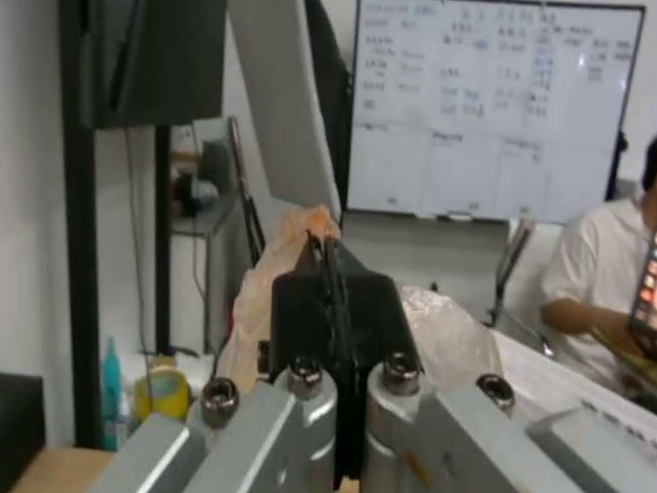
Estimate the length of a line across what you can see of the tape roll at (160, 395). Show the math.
True span ≈ 12.4 cm
Opposite edges: (135, 395), (188, 395)
Span in the image = 188 - 135 = 53 px
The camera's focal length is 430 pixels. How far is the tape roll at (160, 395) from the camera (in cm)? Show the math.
Distance from the camera = focal length × true span / span in the image = 430 × 12.4 / 53 = 100.6 cm
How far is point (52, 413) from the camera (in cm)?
88.7
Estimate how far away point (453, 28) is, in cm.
233.8
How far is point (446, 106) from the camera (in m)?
2.42
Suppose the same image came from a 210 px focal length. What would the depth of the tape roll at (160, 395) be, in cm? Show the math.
Distance from the camera = focal length × true span / span in the image = 210 × 12.4 / 53 = 49.1 cm
